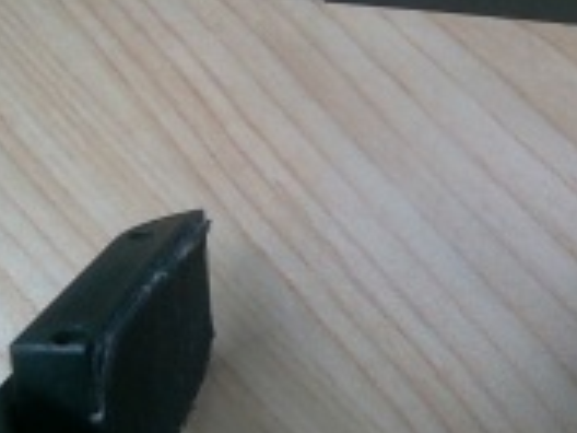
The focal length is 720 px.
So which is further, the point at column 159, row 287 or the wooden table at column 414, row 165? The wooden table at column 414, row 165
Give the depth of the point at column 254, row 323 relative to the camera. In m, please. Approximately 0.110 metres
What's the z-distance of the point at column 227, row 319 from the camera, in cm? Approximately 11.1 centimetres
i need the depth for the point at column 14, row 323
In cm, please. Approximately 11.5 centimetres
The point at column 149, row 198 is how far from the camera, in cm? Approximately 12.4 centimetres
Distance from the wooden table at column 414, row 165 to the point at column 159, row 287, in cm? Approximately 6.1 centimetres
